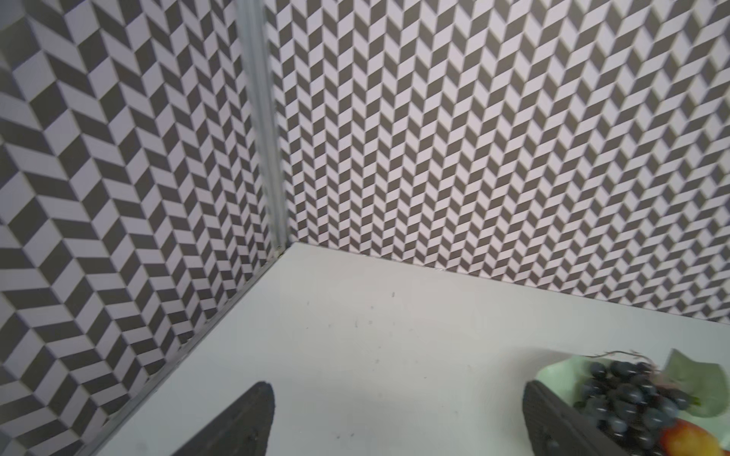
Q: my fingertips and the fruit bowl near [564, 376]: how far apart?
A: Roughly 29.6cm.
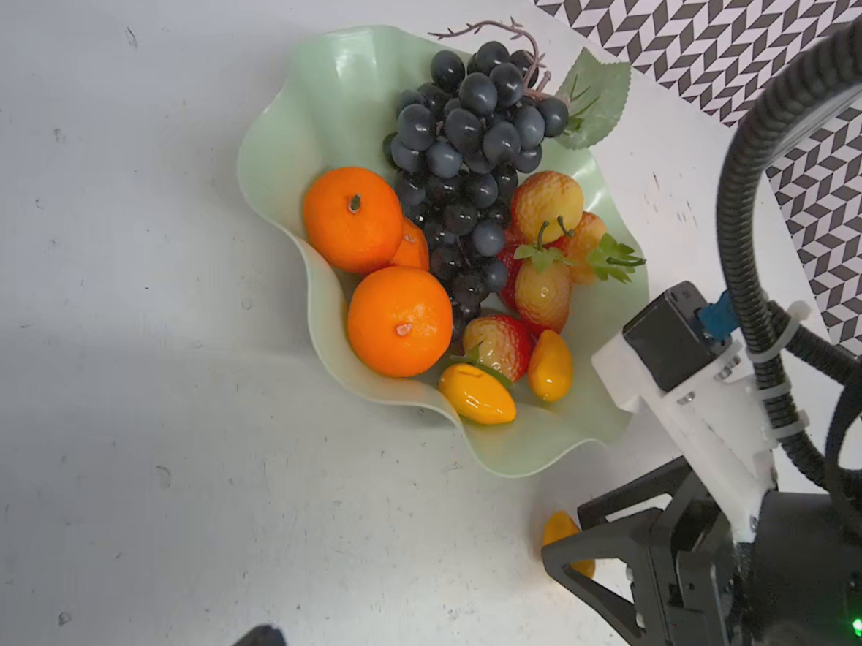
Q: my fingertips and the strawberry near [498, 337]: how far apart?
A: Roughly 17.4cm.
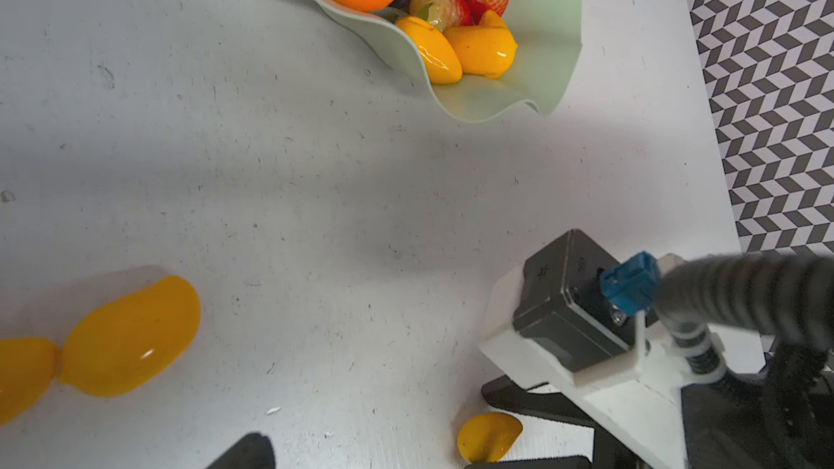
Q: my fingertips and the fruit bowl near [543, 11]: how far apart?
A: Roughly 26.1cm.
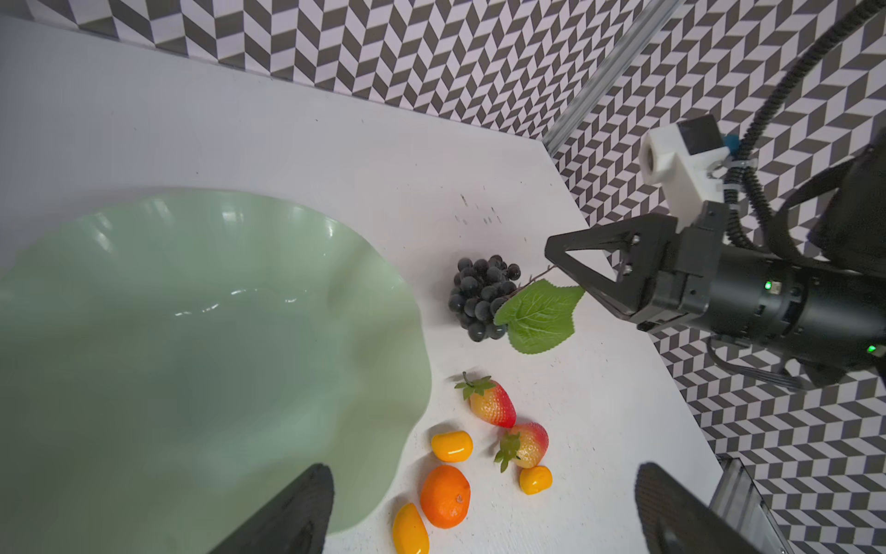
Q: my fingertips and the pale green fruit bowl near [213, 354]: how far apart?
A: Roughly 21.0cm.
